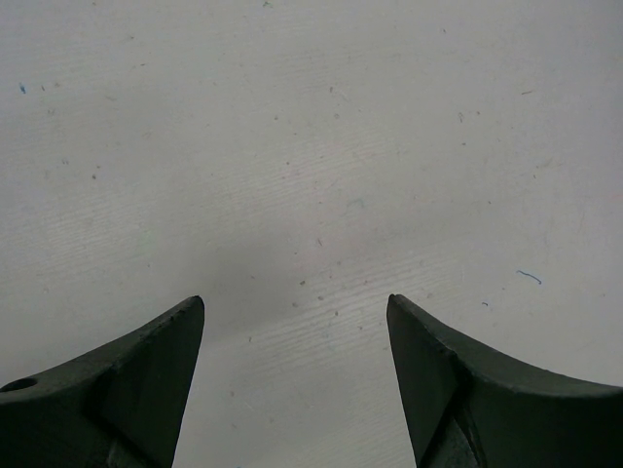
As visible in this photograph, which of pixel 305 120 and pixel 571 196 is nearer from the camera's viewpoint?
pixel 305 120

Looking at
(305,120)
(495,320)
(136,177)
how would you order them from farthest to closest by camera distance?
(495,320)
(305,120)
(136,177)

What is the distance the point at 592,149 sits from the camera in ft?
1.009

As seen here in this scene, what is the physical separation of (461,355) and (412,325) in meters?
0.027

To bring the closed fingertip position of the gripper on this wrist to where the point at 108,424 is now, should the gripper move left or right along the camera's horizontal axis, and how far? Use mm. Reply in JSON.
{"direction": "left", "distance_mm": 35}

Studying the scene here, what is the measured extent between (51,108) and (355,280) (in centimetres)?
21.7

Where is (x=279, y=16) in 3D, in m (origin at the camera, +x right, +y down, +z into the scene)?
(-0.026, -0.149, 0.254)

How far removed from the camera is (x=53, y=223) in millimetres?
222

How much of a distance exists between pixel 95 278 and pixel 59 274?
2.0cm

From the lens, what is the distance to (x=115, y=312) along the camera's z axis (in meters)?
0.229

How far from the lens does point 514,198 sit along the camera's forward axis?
0.954ft

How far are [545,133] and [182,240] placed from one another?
285 mm

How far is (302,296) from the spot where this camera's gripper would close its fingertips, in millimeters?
107

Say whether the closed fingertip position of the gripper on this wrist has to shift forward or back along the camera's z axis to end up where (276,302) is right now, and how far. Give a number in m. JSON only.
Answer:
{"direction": "forward", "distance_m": 0.102}

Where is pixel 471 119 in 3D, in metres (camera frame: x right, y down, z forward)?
(0.116, -0.088, 0.283)

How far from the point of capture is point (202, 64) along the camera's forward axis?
242 millimetres

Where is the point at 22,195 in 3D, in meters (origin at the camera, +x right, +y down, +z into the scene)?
(-0.173, -0.024, 0.219)

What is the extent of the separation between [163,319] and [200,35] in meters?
0.201

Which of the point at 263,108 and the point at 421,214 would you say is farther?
the point at 421,214

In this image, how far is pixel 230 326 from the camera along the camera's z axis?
0.244 metres

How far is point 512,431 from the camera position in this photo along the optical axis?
5.8 cm

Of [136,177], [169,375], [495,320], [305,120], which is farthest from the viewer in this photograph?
[495,320]

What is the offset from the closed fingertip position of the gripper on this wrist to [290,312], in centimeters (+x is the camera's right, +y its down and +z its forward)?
(-1.0, 2.5, 10.4)

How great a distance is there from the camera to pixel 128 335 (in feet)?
0.338

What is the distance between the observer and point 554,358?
29.7 centimetres

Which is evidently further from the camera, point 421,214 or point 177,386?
point 421,214
